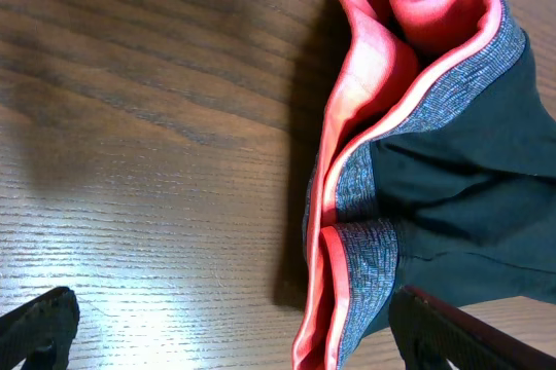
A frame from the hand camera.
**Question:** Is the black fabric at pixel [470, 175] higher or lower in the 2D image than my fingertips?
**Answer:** higher

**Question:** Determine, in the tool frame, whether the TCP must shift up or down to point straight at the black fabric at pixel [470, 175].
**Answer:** down

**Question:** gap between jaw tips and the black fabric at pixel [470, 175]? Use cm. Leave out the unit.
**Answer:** 21.8

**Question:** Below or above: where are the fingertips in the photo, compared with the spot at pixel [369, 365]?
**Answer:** above

